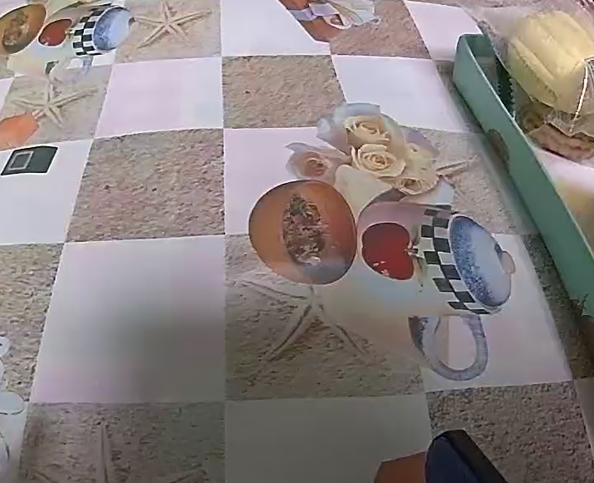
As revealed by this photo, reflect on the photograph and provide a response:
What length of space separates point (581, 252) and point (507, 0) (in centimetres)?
14.6

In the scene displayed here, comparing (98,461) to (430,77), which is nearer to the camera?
(98,461)

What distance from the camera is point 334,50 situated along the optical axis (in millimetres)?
279

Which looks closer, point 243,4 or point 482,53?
point 482,53

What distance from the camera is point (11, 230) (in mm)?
183

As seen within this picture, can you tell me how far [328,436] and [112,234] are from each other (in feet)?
0.356

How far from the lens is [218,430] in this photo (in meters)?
0.138

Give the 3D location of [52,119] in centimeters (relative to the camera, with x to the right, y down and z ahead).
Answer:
(-12.1, -6.5, 23.3)

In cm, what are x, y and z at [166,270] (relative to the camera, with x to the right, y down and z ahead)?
(-4.6, 1.0, 17.5)

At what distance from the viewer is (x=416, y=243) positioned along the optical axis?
0.190 metres

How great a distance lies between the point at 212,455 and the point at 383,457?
0.049 meters

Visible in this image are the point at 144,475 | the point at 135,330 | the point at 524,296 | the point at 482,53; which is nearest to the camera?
the point at 144,475

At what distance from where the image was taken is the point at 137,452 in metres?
0.132

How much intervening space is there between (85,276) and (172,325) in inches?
1.54

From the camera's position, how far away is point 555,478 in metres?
0.134

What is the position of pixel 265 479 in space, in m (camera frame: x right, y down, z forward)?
(-0.007, 0.065, 0.130)

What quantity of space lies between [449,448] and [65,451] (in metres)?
0.106

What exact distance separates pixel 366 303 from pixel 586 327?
86mm

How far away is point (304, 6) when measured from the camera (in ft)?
0.985

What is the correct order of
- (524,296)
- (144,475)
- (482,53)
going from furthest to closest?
(482,53) → (524,296) → (144,475)

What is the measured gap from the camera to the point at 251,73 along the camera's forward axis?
10.21 inches

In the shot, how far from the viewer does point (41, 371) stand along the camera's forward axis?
14.5 cm

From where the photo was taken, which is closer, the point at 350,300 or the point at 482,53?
the point at 350,300
